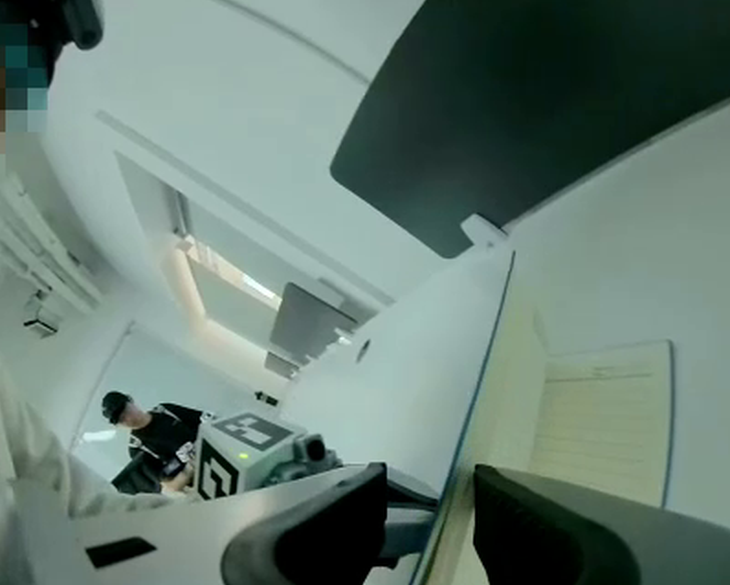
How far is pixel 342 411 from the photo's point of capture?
1.992 ft

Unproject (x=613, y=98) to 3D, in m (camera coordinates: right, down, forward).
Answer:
(0.217, -0.196, 0.171)

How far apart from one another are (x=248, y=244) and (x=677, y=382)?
54.45 inches

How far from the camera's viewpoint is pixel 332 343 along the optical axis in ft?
3.613

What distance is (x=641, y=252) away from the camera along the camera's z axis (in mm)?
156

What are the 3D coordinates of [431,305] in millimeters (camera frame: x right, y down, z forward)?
(116, 21, 473)

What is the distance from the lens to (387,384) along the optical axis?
46.6 cm

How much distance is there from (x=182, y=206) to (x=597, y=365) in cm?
158.6

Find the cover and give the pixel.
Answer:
(514, 393)

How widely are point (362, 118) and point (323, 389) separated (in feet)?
2.606

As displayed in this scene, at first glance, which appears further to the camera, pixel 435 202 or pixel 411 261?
pixel 411 261

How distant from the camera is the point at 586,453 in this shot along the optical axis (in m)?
0.125

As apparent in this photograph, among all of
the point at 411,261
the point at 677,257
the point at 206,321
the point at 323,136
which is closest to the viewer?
the point at 677,257

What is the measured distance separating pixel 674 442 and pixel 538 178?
29.8cm

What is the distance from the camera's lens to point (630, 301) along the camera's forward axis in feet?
0.487

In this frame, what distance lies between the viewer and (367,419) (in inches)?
18.30

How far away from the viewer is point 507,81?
0.216 metres

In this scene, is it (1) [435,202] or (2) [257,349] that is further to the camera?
(2) [257,349]

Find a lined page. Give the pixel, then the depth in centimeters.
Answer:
[608,419], 12.4 centimeters
